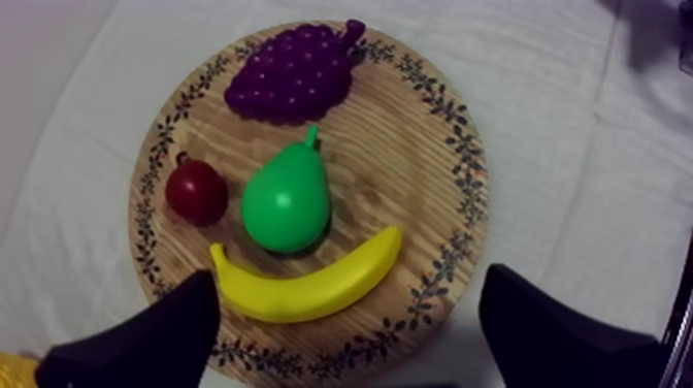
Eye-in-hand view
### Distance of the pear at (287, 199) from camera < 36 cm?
Yes

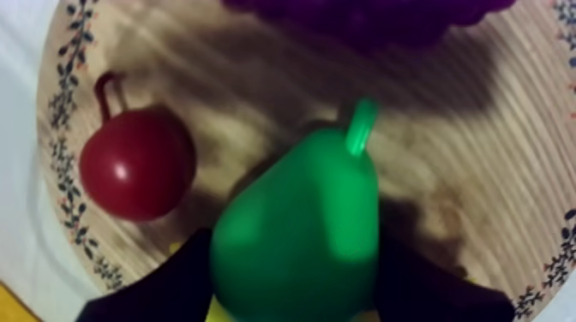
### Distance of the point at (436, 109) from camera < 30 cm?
Yes

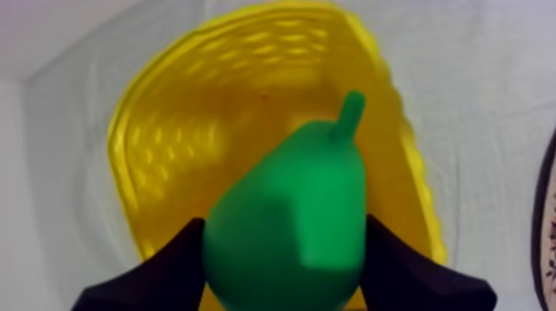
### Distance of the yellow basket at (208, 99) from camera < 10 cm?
No

